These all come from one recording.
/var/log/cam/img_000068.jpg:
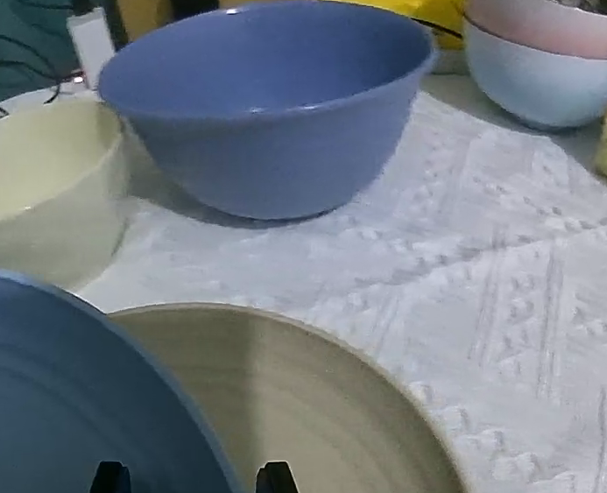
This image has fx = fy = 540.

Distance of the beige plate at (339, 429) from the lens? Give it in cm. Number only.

16.3

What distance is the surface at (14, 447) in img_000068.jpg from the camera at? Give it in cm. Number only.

11.8

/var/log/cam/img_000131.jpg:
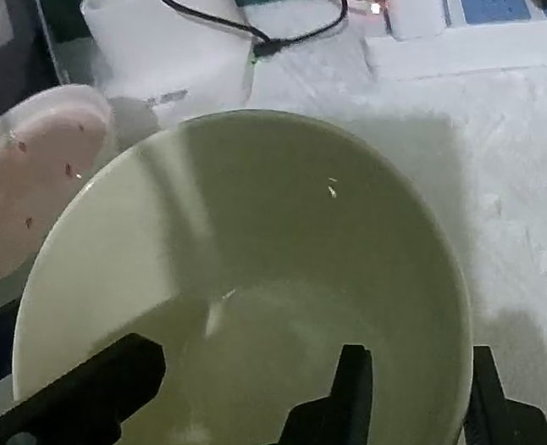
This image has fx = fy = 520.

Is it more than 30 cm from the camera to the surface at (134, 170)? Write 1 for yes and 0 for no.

0

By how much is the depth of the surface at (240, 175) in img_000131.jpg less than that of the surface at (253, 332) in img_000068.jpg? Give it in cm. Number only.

2.8

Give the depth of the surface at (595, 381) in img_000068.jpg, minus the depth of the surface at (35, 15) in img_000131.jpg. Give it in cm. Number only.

-11.6

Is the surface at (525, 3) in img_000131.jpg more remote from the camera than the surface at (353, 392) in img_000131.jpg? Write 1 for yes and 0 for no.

1

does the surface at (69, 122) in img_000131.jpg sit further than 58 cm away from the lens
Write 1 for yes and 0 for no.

0

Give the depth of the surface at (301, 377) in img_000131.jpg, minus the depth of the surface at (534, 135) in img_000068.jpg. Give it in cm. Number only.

-17.9

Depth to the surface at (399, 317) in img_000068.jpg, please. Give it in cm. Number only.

22.4

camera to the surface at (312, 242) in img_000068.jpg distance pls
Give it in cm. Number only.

26.4

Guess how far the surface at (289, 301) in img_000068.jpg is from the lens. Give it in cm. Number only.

23.5

